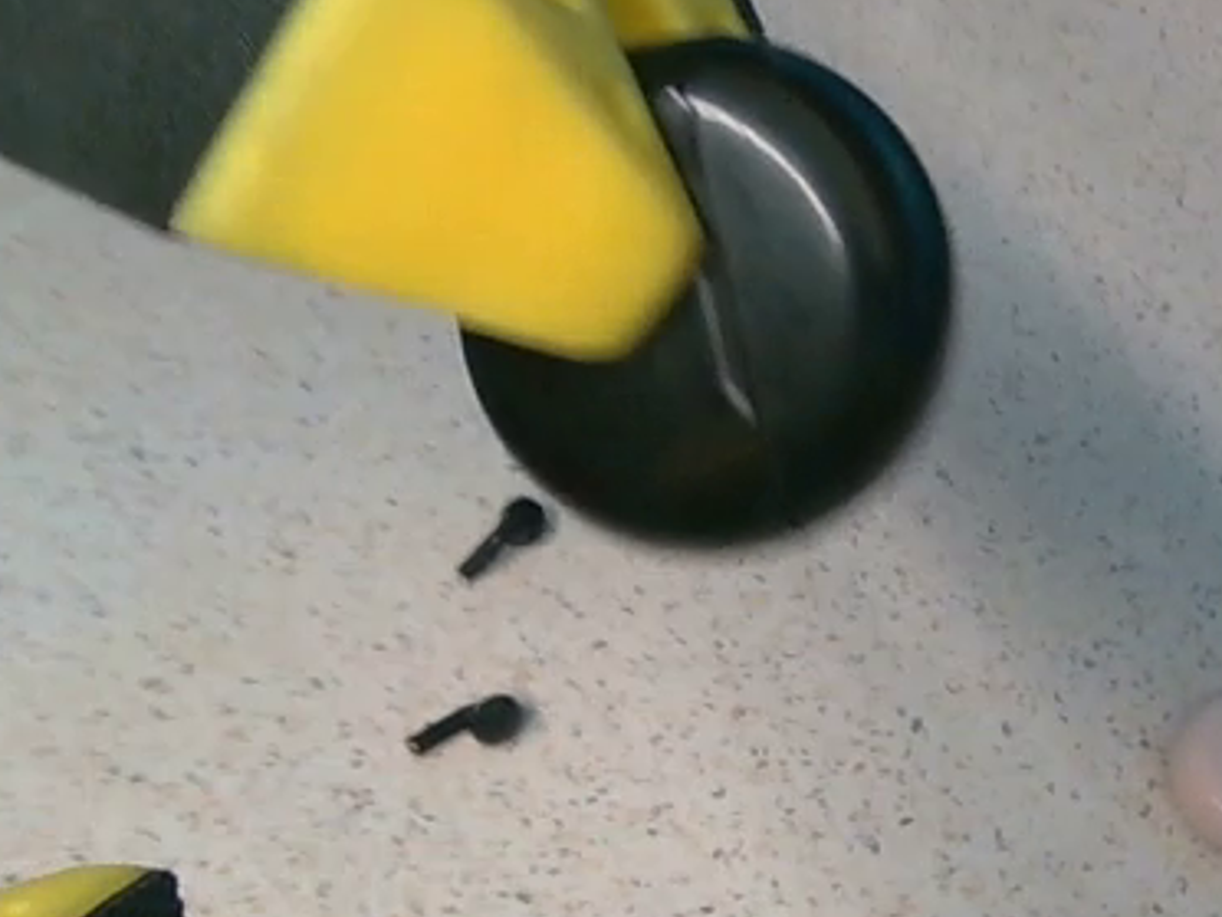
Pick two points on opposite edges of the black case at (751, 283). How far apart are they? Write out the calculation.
True size ≈ 4.6 cm
Edge pixels: (599, 520), (869, 100)
Size in the image = sqrt((869 - 599)^2 + (520 - 100)^2) = 499 px
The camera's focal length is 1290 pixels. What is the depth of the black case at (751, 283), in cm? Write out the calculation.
Depth = focal length * true size / size in the image = 1290 * 4.6 / 499 = 11.9 cm
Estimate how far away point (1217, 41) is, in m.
0.590
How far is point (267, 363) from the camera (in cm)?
44.4
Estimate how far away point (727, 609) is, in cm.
39.6
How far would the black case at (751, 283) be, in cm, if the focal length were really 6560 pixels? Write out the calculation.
Depth = focal length * true size / size in the image = 6560 * 4.6 / 499 = 60.5 cm
